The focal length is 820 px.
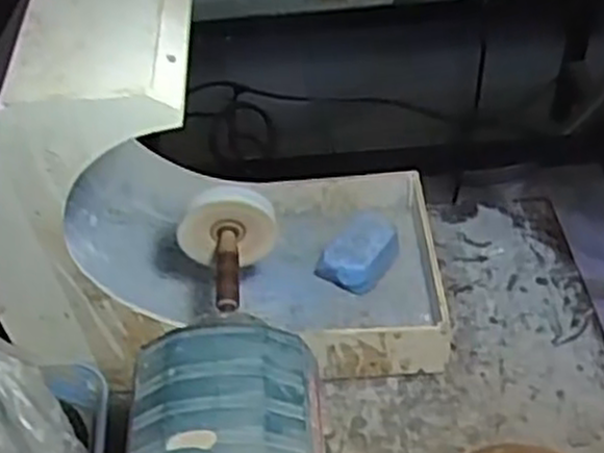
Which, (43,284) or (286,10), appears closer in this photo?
(43,284)

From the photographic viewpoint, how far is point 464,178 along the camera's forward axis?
1780mm

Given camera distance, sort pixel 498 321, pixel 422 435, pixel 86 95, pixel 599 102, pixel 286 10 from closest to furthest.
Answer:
1. pixel 86 95
2. pixel 422 435
3. pixel 498 321
4. pixel 286 10
5. pixel 599 102

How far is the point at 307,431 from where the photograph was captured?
0.52m

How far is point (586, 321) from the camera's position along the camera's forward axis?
75.0 centimetres

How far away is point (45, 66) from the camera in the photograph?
499 millimetres

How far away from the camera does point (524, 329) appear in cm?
75.0

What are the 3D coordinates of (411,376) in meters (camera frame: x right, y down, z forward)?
(0.096, 0.131, 0.725)

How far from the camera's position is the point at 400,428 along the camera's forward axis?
2.275 feet

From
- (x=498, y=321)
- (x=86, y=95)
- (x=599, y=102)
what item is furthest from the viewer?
(x=599, y=102)

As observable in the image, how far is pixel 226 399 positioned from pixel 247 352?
37 mm

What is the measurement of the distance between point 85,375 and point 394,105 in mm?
1369

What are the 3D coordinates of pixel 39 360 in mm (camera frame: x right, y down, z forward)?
(-217, 111, 672)

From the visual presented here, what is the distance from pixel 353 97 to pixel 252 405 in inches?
57.26

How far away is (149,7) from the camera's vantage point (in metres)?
0.53

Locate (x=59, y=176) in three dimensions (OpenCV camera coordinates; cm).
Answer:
(-15.8, -3.3, 53.0)

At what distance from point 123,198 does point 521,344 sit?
39.4 centimetres

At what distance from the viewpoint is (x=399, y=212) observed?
82.1 cm

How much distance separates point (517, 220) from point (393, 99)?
112.4 centimetres

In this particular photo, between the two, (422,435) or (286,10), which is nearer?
(422,435)

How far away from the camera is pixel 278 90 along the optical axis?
1.85m

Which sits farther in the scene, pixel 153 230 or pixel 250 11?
pixel 250 11

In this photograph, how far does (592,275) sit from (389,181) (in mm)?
1062
